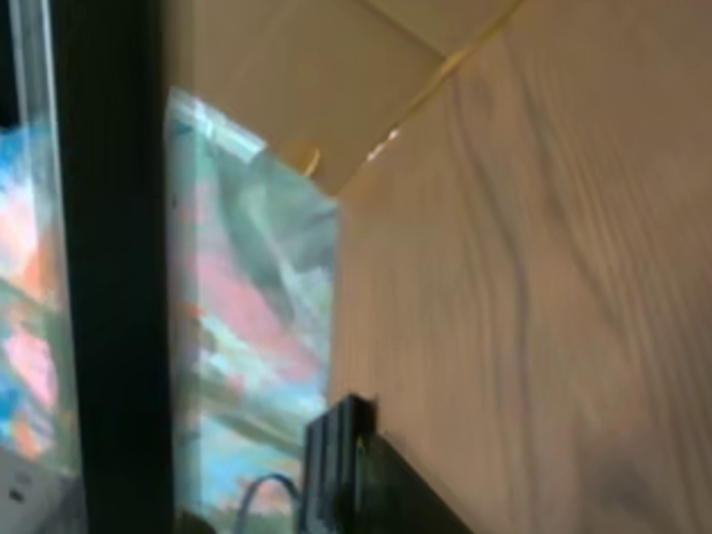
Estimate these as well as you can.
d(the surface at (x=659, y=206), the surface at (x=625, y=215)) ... 22 mm
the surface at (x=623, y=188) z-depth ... 484 mm
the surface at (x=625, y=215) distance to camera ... 469 mm
